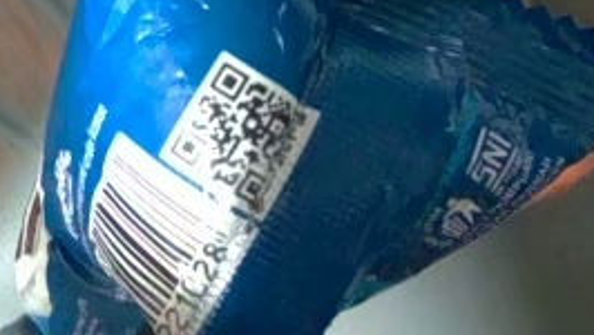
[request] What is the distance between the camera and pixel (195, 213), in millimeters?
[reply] About 72 millimeters.
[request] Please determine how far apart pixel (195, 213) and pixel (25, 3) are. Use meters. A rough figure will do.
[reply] ~0.13 meters
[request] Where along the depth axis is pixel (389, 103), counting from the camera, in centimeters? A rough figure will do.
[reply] It's roughly 7 centimeters from the lens.
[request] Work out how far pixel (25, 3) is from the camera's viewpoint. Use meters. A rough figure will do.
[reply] Roughly 0.18 meters.
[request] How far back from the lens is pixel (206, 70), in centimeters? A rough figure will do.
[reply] Close to 7 centimeters.
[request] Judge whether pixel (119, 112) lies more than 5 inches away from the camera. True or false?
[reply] false
